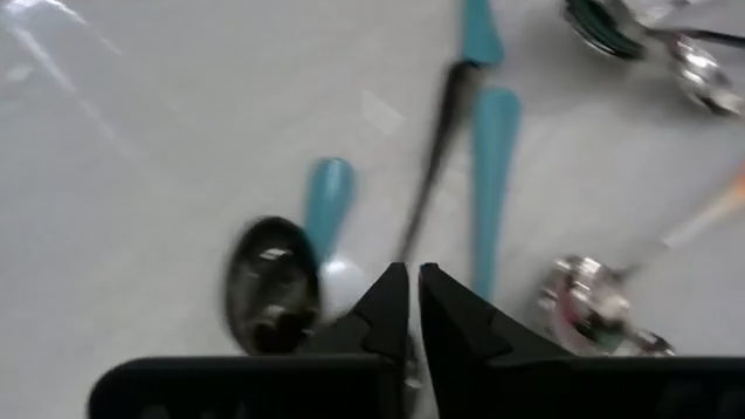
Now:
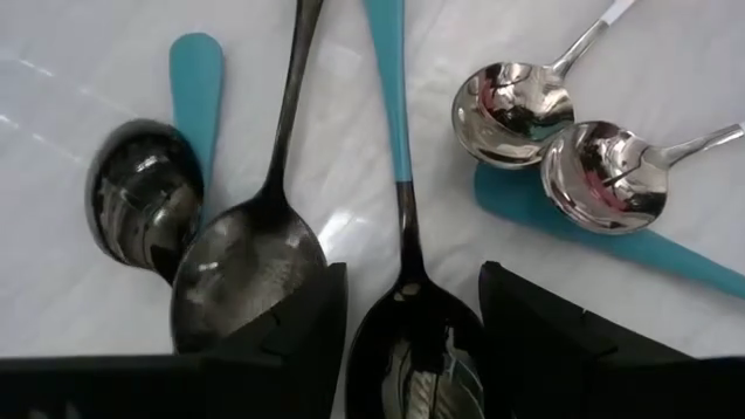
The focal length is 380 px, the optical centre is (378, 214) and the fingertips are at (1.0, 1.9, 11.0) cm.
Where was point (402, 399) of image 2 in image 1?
out of view
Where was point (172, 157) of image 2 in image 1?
[296, 252]
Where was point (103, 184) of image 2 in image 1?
[241, 263]
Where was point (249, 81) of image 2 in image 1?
[370, 207]
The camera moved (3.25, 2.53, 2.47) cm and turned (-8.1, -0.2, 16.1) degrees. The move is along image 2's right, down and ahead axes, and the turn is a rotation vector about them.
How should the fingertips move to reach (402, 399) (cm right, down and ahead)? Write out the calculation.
In image 1: out of view, so can't triangulate
Depth ≈ 9.1 cm
Right of the camera = (x - centre x) · depth / focal length = (402 - 378) · 9.1 / 380 = 0.6 cm
Down from the camera = (y - centre y) · depth / focal length = (399 - 214) · 9.1 / 380 = 4.4 cm
From the fingertips = (right, down, depth) - fingertips = (0.6, 4.4, 9.1) - (1.0, 1.9, 11.0) = (-0.4, 2.5, -1.9) cm
Would closing now pinch that exact spot? maybe
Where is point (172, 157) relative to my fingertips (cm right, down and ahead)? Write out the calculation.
In image 1: (296, 252)
Lens distortion: small
Without the rotation = (296, 252) rotated by (8.1, 0.2, -16.1) degrees = (304, 220)
Shift in x = 304 - 172 = 132 px
Pixels from centre = 304 - 378 = -74 px
Depth = (focal length · move right - pixels from centre · move ahead) / shift = (380 · 3.25 - (-74) · 2.47) / 132 = (1235 - (-182.78)) / 132 = 1417.78 / 132 = 10.7 cm
Right of the camera = (x - centre x) · depth / focal length = (172 - 378) · 10.7 / 380 = -5.8 cm
Down from the camera = (y - centre y) · depth / focal length = (157 - 214) · 10.7 / 380 = -1.6 cm
From the fingertips = (right, down, depth) - fingertips = (-5.8, -1.6, 10.7) - (1.0, 1.9, 11.0) = (-6.8, -3.5, -0.3) cm
Would closing now pinch that exact spot? no
